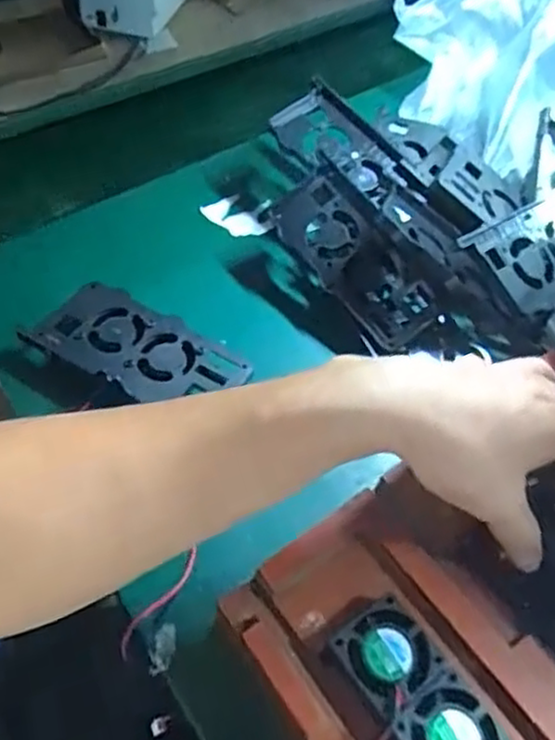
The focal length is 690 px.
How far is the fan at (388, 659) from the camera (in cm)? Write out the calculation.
Opposite edges: (331, 635), (409, 739)
Actual size ≈ 6.0 cm
Apparent size = √((409 - 331)² + (739 - 635)²) = 130 px
Depth = focal length · actual size / apparent size = 690 · 6.0 / 130 = 31.8 cm
